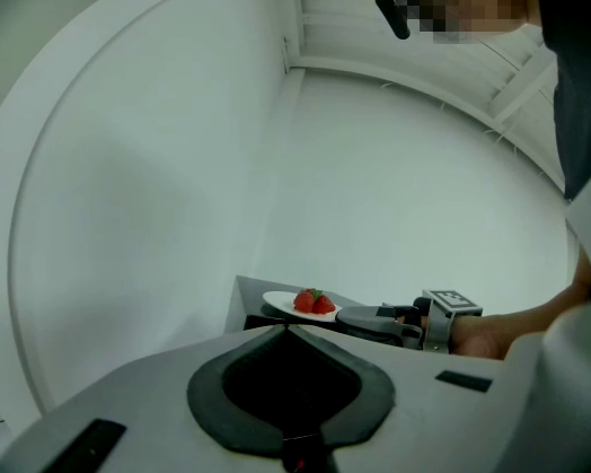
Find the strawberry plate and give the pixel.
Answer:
(284, 301)

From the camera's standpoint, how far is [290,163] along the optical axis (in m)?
1.065

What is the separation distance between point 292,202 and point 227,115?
22.96 inches

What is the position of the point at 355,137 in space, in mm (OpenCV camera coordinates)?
(430, -700, 1085)

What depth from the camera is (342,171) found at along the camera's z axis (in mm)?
1047

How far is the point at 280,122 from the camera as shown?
1083 mm

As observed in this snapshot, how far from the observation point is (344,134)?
1090 mm

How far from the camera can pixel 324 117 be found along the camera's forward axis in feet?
3.672

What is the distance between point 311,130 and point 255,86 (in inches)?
19.01

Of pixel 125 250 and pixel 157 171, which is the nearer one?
pixel 125 250

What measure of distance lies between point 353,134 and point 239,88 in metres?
0.806

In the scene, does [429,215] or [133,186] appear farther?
[429,215]

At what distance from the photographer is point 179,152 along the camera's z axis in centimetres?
43.1

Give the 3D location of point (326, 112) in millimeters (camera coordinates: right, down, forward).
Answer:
(244, -939, 1128)

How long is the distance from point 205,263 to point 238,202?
385mm

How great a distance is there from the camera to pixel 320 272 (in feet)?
3.140

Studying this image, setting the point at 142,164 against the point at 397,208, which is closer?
the point at 142,164

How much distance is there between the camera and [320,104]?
1143 millimetres
